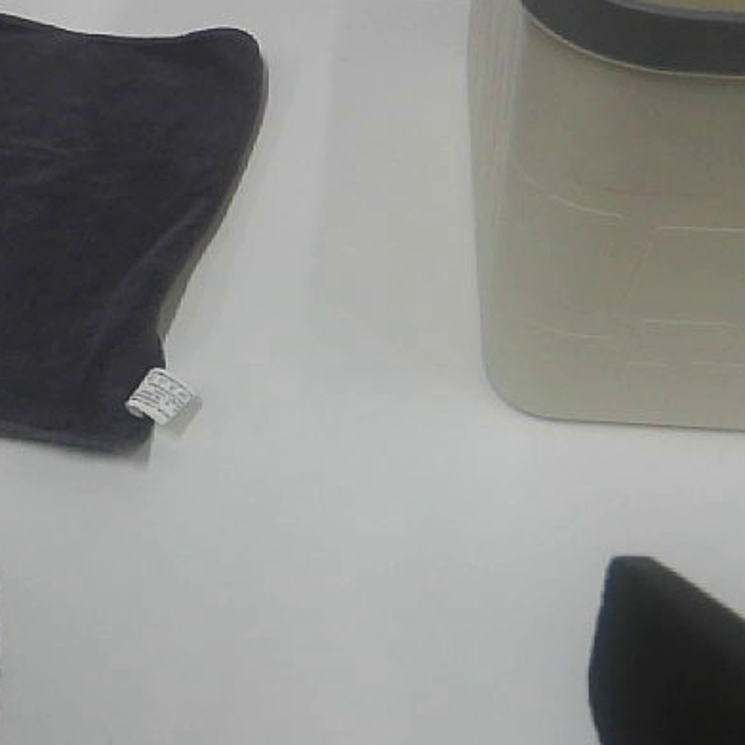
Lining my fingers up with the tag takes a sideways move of 5 cm to the left.
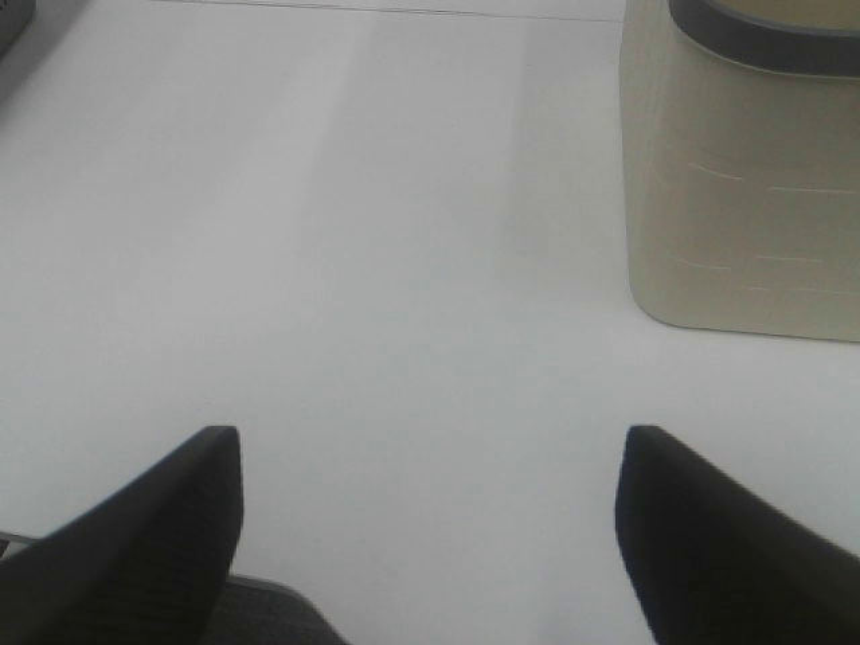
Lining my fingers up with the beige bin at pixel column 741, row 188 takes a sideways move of 15 cm to the right.
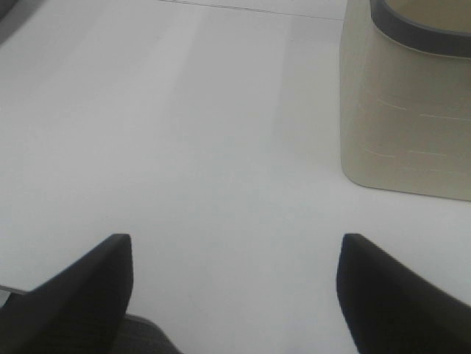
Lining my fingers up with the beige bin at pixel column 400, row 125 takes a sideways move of 16 cm to the right.
